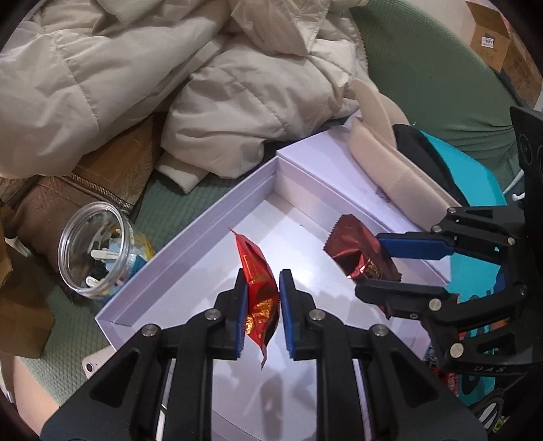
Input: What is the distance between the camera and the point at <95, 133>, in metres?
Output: 0.113
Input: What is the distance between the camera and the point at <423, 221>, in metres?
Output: 0.164
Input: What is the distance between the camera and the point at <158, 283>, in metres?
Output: 0.155
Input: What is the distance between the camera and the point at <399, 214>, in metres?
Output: 0.178
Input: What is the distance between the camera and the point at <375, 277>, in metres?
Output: 0.107
